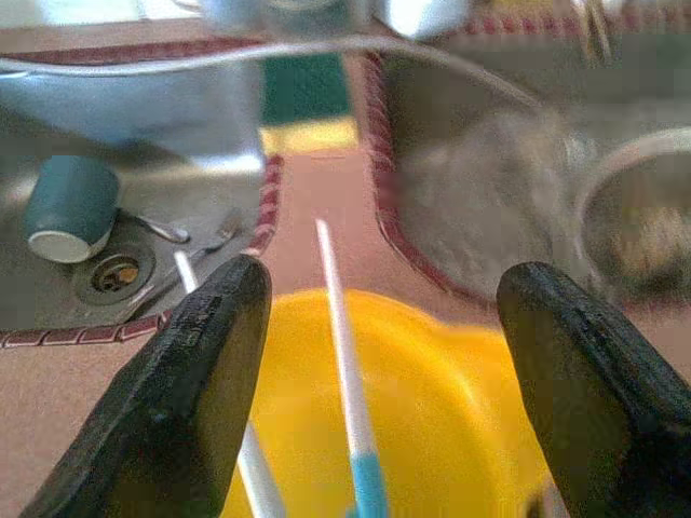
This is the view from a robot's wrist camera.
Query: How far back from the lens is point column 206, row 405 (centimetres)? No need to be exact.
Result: about 6 centimetres
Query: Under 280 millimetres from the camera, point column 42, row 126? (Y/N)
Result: N
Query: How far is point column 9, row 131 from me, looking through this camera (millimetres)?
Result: about 475 millimetres
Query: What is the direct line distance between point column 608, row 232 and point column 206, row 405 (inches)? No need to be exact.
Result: about 19 inches
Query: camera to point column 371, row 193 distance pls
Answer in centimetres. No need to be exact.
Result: about 28 centimetres
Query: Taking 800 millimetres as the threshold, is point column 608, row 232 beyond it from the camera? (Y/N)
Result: N
